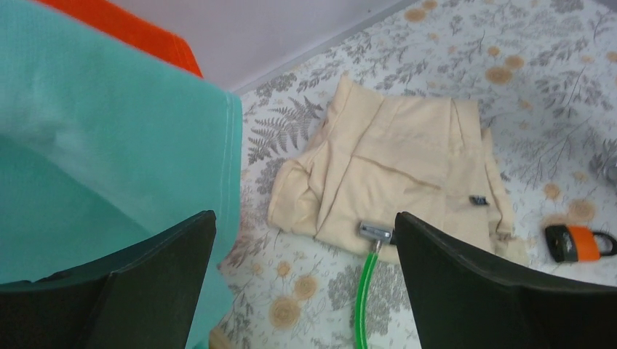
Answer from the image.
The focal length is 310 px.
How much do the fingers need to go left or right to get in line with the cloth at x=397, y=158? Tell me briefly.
Close to 113 millimeters to the right.
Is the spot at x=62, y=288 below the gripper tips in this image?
Yes.
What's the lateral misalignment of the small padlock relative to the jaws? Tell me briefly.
Close to 308 millimeters to the right.
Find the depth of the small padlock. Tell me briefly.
Approximately 363 millimeters.
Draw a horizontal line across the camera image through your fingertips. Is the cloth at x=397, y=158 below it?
No.
